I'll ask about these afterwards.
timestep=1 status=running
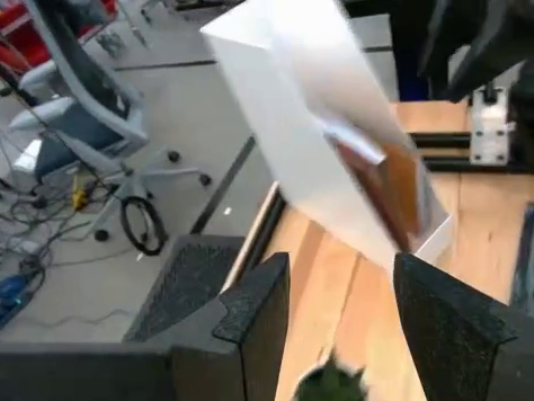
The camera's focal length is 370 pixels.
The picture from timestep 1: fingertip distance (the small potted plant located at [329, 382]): 27.0 cm.
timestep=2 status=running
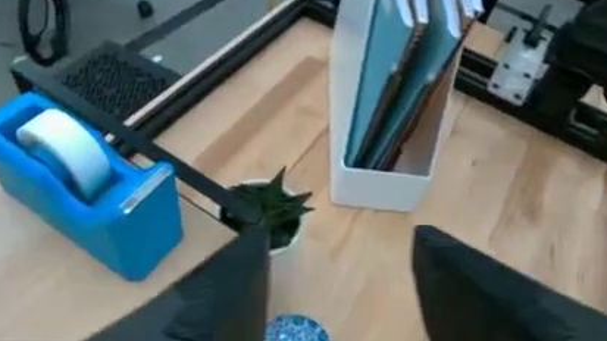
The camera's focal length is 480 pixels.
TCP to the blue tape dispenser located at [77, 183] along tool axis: 13.8 cm.
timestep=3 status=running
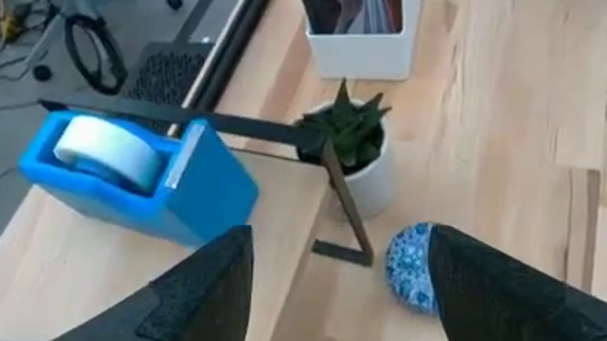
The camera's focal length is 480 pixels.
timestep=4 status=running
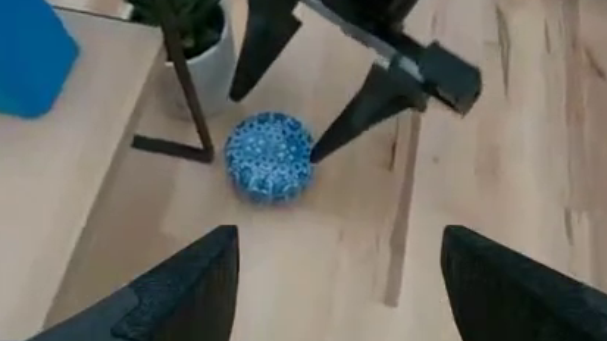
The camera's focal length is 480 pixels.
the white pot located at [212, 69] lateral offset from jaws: Left: 7.4 cm.
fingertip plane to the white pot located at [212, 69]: 24.1 cm.
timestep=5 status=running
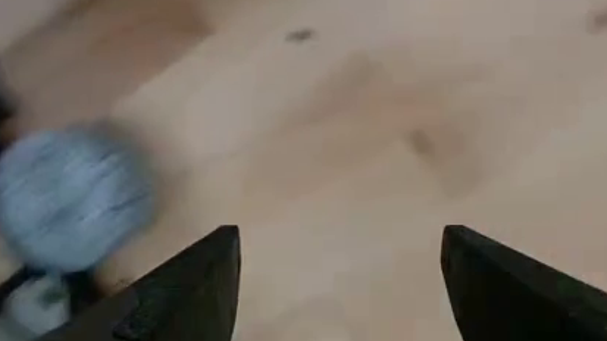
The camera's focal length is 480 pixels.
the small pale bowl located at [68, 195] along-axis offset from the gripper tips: 8.3 cm.
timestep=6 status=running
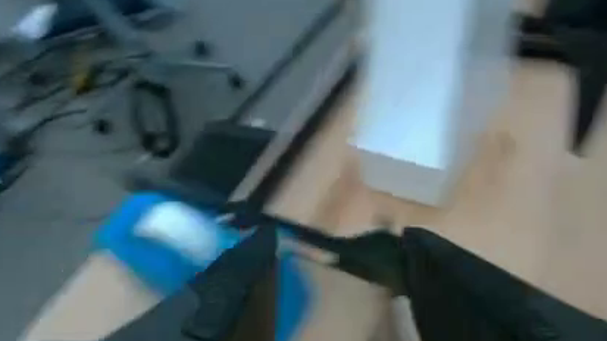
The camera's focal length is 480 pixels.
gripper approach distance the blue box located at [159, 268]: 12.7 cm.
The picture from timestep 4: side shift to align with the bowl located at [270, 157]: Left: 3.2 cm.
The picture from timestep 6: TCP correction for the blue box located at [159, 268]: Left: 8.8 cm; down: 8.6 cm.
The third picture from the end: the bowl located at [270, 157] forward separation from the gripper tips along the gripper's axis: 20.9 cm.
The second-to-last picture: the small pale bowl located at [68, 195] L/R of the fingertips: Left.
